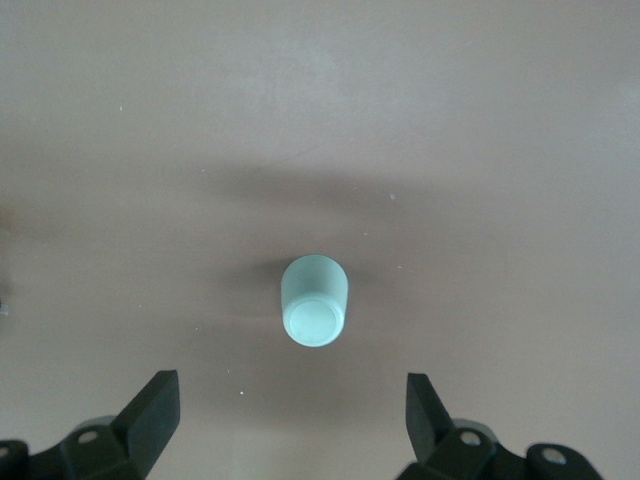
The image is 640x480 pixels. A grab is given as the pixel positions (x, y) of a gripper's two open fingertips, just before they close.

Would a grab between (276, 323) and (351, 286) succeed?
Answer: Yes

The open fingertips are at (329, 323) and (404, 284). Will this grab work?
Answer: No

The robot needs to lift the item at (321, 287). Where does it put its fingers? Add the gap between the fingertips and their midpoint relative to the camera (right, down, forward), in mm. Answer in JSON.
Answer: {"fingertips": [[273, 301], [354, 303]], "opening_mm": 79, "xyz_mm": [-9, 60, 380]}

